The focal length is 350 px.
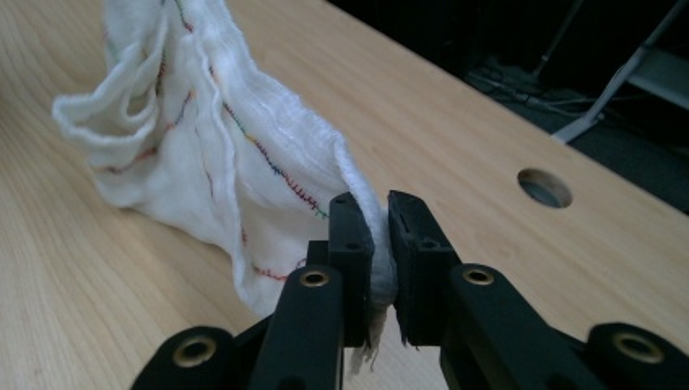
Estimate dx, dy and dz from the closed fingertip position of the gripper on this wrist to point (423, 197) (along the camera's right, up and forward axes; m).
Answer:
(0.055, 0.004, 0.171)

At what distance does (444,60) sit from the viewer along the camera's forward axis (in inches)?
66.86

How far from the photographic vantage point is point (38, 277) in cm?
19.6

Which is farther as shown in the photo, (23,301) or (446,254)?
(23,301)

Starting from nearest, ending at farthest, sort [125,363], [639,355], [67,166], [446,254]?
[639,355] → [446,254] → [125,363] → [67,166]

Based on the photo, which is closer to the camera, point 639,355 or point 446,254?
point 639,355

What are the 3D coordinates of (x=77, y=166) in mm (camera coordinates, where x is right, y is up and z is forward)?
(-192, 20, 252)

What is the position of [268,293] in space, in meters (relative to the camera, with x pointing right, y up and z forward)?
(-0.031, -0.041, 0.148)

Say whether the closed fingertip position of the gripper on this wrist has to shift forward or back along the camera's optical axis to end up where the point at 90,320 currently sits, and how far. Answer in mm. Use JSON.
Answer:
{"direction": "forward", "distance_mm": 72}

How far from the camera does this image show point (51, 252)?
20.7 cm

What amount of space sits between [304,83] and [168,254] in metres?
0.23

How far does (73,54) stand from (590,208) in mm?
506

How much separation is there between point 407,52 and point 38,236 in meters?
0.42

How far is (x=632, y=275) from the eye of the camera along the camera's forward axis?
0.858 ft

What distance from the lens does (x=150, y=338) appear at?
0.18 metres

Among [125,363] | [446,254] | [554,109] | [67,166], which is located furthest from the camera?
[554,109]

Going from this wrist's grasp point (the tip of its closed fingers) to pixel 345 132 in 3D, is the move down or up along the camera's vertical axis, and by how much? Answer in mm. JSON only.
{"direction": "up", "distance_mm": 64}

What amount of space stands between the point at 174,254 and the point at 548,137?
36.8 centimetres

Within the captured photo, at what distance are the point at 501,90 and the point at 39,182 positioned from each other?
194.3 cm

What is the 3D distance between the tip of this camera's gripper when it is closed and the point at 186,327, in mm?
139

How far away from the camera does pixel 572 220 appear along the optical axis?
29.2 cm

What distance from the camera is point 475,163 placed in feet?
1.06

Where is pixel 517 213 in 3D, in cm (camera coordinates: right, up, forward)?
(14.2, -1.6, 28.7)

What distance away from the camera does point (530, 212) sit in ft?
0.95

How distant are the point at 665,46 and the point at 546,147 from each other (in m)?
1.59

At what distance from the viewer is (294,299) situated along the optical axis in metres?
0.06

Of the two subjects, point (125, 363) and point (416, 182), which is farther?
point (416, 182)
